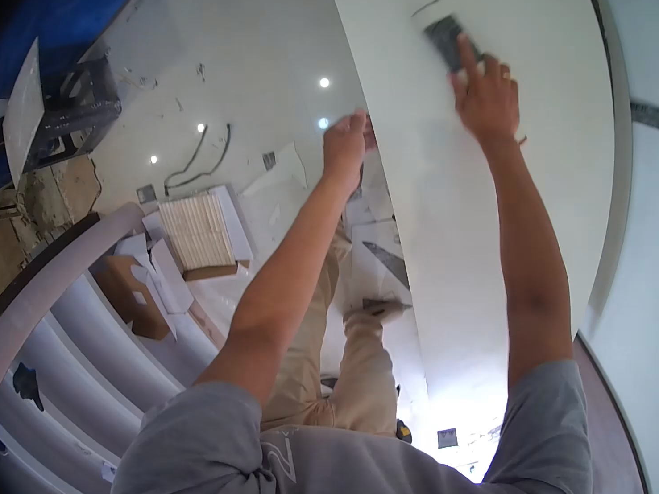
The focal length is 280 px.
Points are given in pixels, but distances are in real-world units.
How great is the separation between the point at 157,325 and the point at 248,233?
62.0cm

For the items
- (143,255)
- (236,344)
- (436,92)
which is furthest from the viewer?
(143,255)

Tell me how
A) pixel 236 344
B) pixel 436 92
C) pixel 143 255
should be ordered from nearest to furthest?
pixel 236 344 → pixel 436 92 → pixel 143 255

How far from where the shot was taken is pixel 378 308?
43.08 inches

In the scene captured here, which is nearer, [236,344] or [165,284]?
[236,344]

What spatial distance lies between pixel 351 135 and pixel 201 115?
74.3 cm

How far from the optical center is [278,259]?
325mm

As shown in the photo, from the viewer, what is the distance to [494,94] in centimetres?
26.7

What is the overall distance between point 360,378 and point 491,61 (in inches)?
26.40

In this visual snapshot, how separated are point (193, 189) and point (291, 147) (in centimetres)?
40.8

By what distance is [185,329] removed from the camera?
114.5 cm

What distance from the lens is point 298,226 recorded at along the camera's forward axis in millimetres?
336

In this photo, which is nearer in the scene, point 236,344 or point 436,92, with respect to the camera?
point 236,344

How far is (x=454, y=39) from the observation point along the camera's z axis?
10.20 inches

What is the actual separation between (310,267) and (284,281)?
1.49 inches

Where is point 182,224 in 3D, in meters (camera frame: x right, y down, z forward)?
(-0.587, -0.092, 0.979)

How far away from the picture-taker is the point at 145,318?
992mm

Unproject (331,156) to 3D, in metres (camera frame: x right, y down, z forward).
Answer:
(0.001, -0.121, 0.351)

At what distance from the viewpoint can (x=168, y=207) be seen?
3.130 feet

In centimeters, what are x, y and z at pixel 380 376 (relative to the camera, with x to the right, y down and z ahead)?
(12.0, 32.0, 61.5)

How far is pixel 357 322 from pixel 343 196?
29.57 inches

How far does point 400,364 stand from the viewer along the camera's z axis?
1288mm
